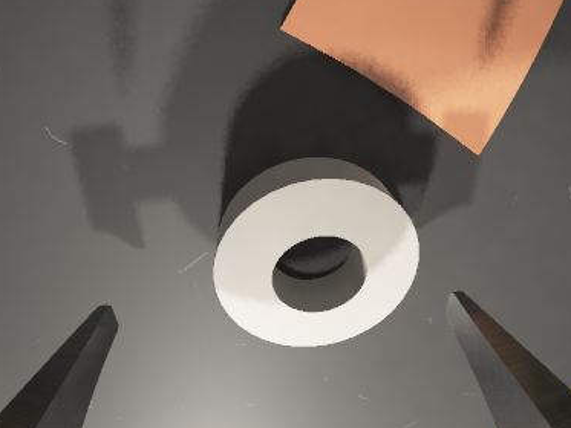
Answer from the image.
For this image, determine the depth of the roll of tape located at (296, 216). I need it in cm.
10.2 cm
to point at the roll of tape how must the gripper move in left right and up down
I need it in cm.
Right by 0.5 cm / up by 2.3 cm
Gripper needs to go left or right to reach the tile located at (433, 19)?
Right
How would the gripper need to translate, in its own coordinates, for its tips to touch pixel (400, 327)? I need it in cm.
Right by 5.8 cm / down by 5.0 cm / forward by 4.2 cm
Looking at this wrist-camera photo, should the end effector go up or down to be pointed right at the tile located at (433, 19)?
Up
What forward distance along the gripper's axis separates the fingertips from the tile located at (433, 19)? I need it in cm.
3.4 cm
How should I move — left/right, up/down — so the gripper aims at pixel (331, 226)? I need it in cm.
Right by 1.6 cm / up by 1.9 cm
How far should I advance the hand so its fingertips are level with pixel (331, 226)? I need it in cm.
1.8 cm
